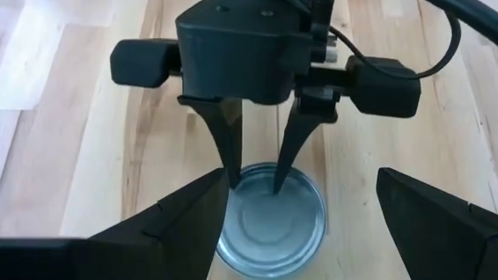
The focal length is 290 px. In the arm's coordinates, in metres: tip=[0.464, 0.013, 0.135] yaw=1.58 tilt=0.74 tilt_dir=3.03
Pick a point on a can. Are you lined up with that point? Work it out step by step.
Can: at (269, 226)
Spot straight below the gripper: (276, 211)
Gap right in the picture ≈ -0.005 m
Gap up in the picture ≈ -0.011 m
Picture right, in the arm's axes = (cos(yaw), sin(yaw)) = (cos(1.58), sin(1.58)) = (-0.009, 1.000)
Picture up, in the arm's axes = (-sin(yaw), cos(yaw)) = (-1.000, -0.009)
Move = gap right * picture right + gap up * picture up = -0.005 * (-0.009, 1.000) + (-0.011) * (-1.000, -0.009) = (0.011, -0.005) m
Target = tip + move = (0.464, 0.013) + (0.011, -0.005) = (0.475, 0.008) m
Length of the move = sqrt(0.011^2 + (-0.005)^2) = 0.012 m
Lined up (within 0.02 m)? 0.012 < 0.02, so yes
